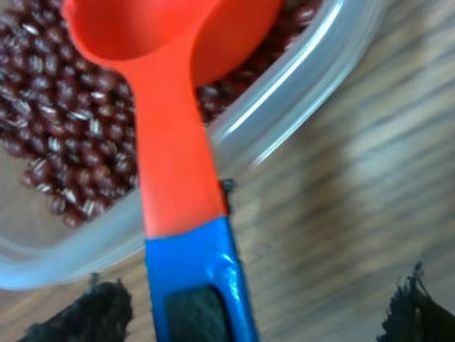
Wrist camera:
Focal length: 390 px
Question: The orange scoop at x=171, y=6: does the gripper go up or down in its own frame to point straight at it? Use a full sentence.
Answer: For pointing at the orange scoop at x=171, y=6, the required vertical shift in the gripper's frame is up.

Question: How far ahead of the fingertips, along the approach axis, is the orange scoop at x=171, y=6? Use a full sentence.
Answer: The fingertips would draw even with the orange scoop at x=171, y=6 after a forward move of 6.7 centimeters.

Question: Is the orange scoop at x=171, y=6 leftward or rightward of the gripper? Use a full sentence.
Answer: In the photo, the orange scoop at x=171, y=6 is found to the left of the gripper.

